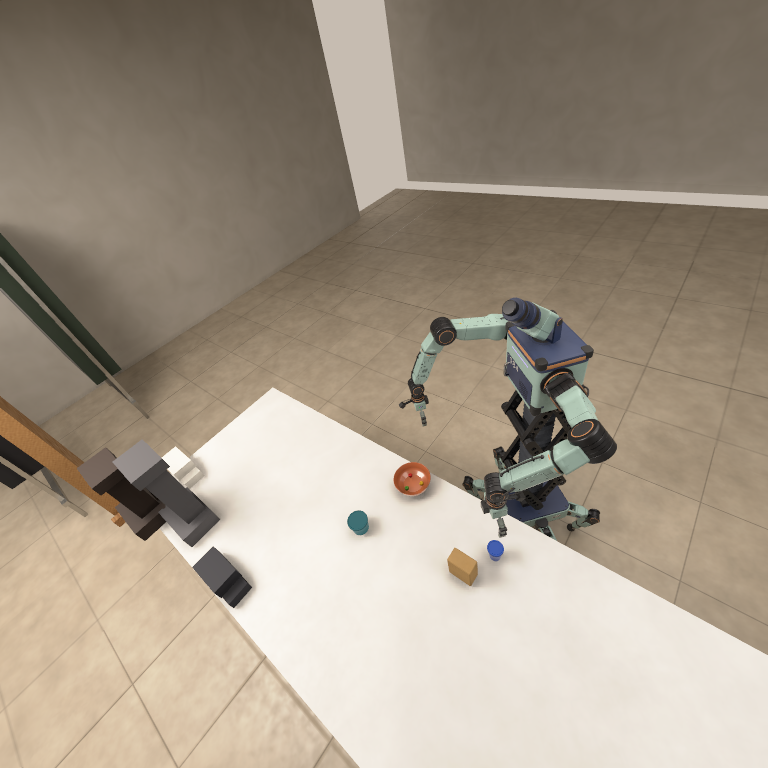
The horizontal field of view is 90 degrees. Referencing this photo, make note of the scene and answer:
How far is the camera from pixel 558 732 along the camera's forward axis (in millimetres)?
1154

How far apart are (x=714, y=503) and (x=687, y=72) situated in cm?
519.7

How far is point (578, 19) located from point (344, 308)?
4.703 m

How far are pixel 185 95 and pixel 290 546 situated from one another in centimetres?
492.5

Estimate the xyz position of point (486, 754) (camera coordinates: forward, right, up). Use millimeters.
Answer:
(1149, 311, -1124)

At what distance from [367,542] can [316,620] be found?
355 millimetres

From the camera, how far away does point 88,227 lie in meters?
3.888

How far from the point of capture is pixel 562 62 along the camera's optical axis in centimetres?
513.3

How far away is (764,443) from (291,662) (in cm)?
311.9

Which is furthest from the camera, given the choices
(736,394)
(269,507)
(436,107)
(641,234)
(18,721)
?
(436,107)

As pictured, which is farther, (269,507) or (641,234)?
(641,234)

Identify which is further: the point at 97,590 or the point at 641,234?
the point at 641,234

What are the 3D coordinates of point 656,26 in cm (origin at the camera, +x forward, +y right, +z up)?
(442.0, 318.0, 417.2)

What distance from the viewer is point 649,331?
134.88 inches

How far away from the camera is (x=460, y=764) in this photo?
114.4cm

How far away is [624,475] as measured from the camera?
2.516m

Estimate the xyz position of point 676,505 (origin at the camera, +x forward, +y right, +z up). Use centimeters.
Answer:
(232.1, 179.3, -74.5)

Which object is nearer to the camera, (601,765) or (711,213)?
(601,765)

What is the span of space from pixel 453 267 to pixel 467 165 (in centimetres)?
315.0

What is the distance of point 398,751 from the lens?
3.903 feet

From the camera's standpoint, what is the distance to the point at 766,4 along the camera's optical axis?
387.5cm

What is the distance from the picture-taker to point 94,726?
6.761 ft

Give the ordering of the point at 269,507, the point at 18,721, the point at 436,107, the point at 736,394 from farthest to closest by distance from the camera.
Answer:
the point at 436,107 → the point at 736,394 → the point at 18,721 → the point at 269,507
